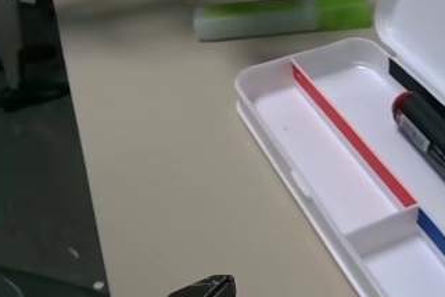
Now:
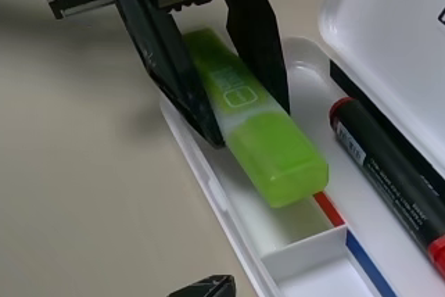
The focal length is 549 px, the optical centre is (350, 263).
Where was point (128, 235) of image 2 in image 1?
[222, 222]
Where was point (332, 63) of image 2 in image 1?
[390, 61]
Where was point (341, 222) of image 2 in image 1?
[412, 202]
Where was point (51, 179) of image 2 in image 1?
[150, 177]
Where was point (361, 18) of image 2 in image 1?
[416, 18]
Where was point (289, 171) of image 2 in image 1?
moved
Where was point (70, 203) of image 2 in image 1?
[168, 197]
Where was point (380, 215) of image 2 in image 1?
out of view
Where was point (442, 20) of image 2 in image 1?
out of view
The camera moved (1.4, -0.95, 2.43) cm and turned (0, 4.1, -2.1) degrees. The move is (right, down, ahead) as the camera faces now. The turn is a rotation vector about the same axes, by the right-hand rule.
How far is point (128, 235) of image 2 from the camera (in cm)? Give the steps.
Match in image 1: (222, 222)
Lens distortion: small
Without the rotation = (222, 222) rotated by (0, -4.1, 2.1) degrees = (181, 216)
Parallax in x = 181 - 128 = 53 px
Pixels from centre = 181 - 350 = -169 px
Depth = (focal length * move right - pixels from centre * move ahead) / parallax = (549 * 1.4 - (-169) * 2.43) / 53 = (768.6 - (-410.67)) / 53 = 1179.27 / 53 = 22.3 cm
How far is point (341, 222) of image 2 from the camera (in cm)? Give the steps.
Match in image 1: (412, 202)
Lens distortion: small
Without the rotation = (412, 202) rotated by (0, -4.1, 2.1) degrees = (375, 204)
Parallax in x = 375 - 341 = 34 px
Pixels from centre = 375 - 350 = 25 px
Depth = (focal length * move right - pixels from centre * move ahead) / parallax = (549 * 1.4 - 25 * 2.43) / 34 = (768.6 - 60.75) / 34 = 707.85 / 34 = 20.8 cm
